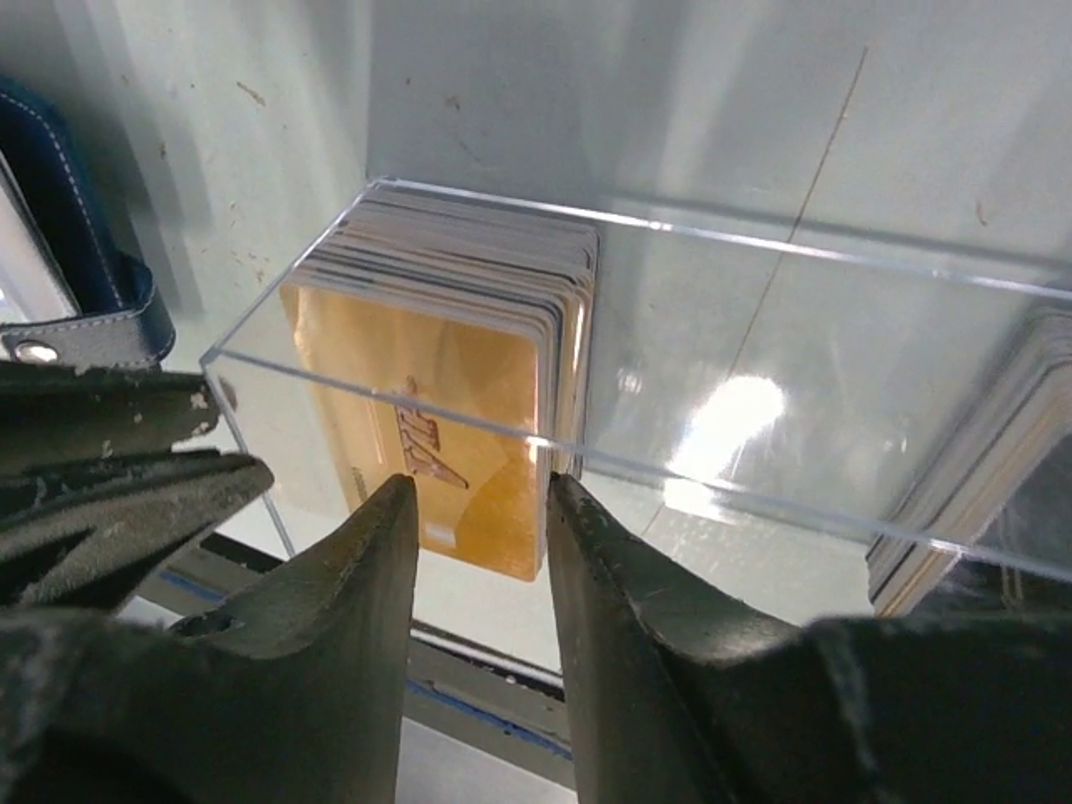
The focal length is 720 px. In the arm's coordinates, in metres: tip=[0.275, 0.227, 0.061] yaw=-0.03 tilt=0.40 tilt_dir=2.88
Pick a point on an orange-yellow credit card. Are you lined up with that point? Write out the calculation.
Orange-yellow credit card: at (431, 359)
Going straight down, the gripper lands at: (496, 458)
Error right in the picture ~ -0.014 m
Error up in the picture ~ 0.025 m
Picture right, in the arm's axes = (cos(yaw), sin(yaw)) = (cos(-0.03), sin(-0.03)) = (1.000, -0.030)
Picture up, in the arm's axes = (-sin(yaw), cos(yaw)) = (0.030, 1.000)
Move = error right * picture right + error up * picture up = -0.014 * (1.000, -0.030) + 0.025 * (0.030, 1.000) = (-0.013, 0.025) m
Target = tip + move = (0.275, 0.227) + (-0.013, 0.025) = (0.262, 0.252) m
Distance to move = sqrt((-0.013)**2 + 0.025**2) = 0.028 m
Lined up (within 0.02 m)? 0.028 >= 0.02, so no
